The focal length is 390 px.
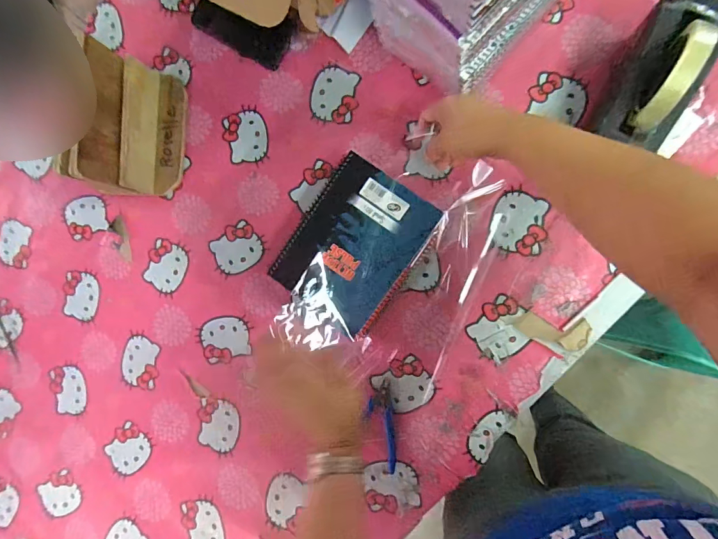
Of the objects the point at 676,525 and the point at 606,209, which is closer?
the point at 676,525

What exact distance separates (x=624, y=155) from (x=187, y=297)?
0.583m

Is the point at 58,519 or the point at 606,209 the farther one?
the point at 58,519

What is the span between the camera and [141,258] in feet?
2.049

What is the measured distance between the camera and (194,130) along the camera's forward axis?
0.606m

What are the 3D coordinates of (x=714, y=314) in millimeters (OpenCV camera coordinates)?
(221, 28, 243)

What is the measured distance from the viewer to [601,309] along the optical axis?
1.609 feet

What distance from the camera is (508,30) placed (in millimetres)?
415

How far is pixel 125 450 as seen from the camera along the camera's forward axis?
24.61 inches

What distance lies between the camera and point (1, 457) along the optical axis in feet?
2.196

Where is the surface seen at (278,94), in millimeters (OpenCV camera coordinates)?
(-121, -261, 582)

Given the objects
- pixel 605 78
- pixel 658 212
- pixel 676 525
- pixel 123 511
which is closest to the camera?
pixel 676 525

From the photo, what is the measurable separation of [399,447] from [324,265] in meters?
0.275

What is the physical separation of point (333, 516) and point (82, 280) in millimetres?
557

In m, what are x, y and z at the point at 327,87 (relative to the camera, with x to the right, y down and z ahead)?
(-0.045, -0.264, 0.565)

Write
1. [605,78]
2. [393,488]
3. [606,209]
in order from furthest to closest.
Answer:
[393,488] → [605,78] → [606,209]

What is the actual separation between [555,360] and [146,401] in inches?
23.90

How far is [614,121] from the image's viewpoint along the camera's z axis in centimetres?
43.6

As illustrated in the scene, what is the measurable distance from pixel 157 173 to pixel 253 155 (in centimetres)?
16.1

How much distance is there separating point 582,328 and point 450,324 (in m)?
0.163

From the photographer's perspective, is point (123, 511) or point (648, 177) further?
point (123, 511)

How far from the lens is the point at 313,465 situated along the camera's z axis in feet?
1.306

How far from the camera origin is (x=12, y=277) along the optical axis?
0.673 meters
